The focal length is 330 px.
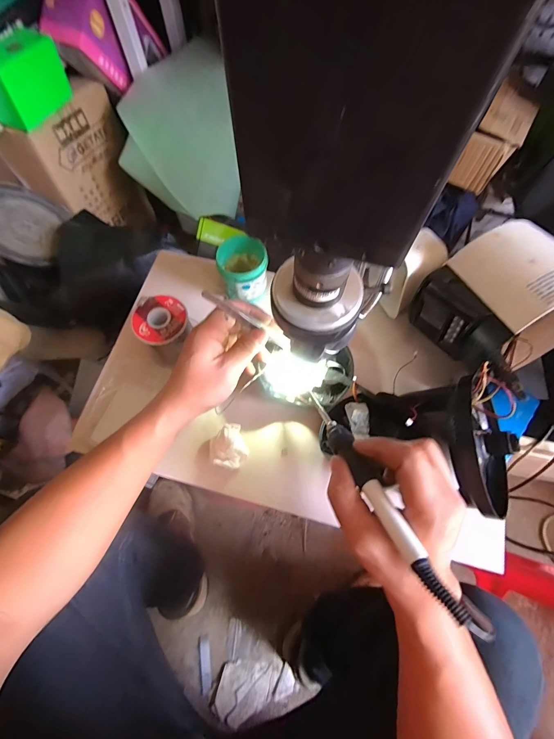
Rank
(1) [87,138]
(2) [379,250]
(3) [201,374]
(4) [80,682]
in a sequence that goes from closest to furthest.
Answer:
1. (2) [379,250]
2. (3) [201,374]
3. (4) [80,682]
4. (1) [87,138]

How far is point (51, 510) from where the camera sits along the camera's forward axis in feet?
0.930

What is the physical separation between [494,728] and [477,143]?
86.1 centimetres

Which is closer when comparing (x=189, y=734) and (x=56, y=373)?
(x=189, y=734)

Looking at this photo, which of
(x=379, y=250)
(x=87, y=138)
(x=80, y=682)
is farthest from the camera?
(x=87, y=138)

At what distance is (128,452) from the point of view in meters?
0.307

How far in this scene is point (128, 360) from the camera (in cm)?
41.3

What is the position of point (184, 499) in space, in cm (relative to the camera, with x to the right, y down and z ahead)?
(-21.5, 30.0, 75.9)

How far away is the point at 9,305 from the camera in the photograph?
0.770 m

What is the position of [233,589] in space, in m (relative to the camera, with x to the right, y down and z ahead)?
(-0.097, 0.487, 0.723)

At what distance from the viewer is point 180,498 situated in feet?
2.465

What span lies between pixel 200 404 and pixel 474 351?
0.917ft

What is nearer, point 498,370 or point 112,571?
point 498,370

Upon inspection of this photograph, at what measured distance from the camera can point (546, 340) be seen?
0.379m

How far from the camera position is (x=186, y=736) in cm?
37.2

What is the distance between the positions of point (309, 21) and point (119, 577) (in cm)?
49.3

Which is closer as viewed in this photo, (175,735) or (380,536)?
(380,536)

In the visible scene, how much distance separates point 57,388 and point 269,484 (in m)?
0.662

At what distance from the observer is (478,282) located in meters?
0.318

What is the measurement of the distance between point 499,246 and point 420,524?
27.2cm

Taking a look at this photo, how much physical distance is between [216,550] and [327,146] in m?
0.819

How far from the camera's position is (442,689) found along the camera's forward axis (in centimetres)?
23.3

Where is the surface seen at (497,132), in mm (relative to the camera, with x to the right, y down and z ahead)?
(437, -470, 649)
